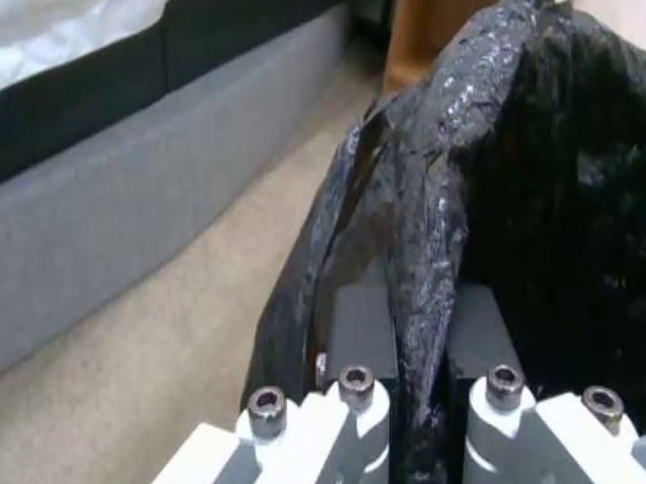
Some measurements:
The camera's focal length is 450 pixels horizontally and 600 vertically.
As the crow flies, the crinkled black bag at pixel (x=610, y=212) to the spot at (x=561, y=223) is 0.021 m.
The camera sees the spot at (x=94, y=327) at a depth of 0.639 m.
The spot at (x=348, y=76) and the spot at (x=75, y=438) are 0.980 m apart.
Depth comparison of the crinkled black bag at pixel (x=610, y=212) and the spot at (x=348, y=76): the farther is the spot at (x=348, y=76).
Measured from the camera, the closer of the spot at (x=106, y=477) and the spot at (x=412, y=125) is the spot at (x=412, y=125).
